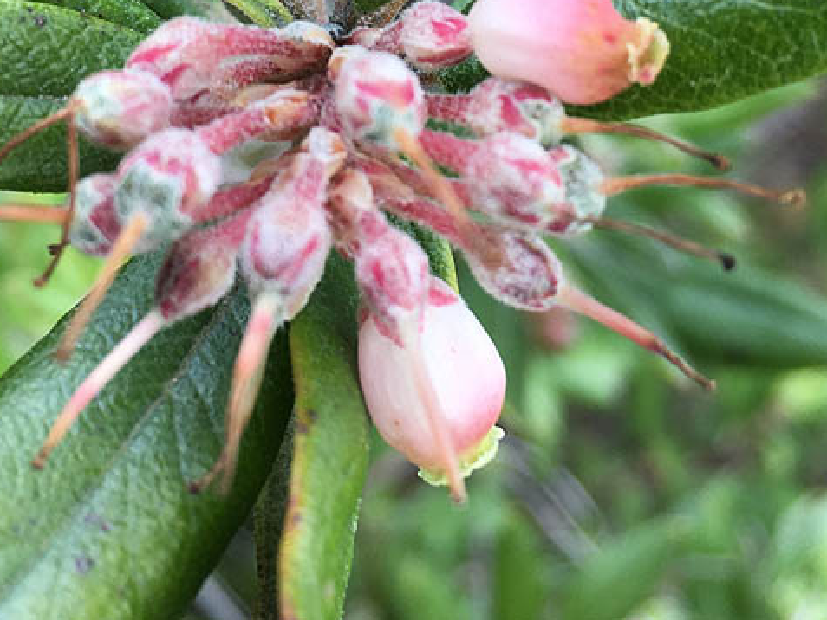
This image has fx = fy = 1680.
From where the picture was taken, the flower cluster is about 3.7 in away.
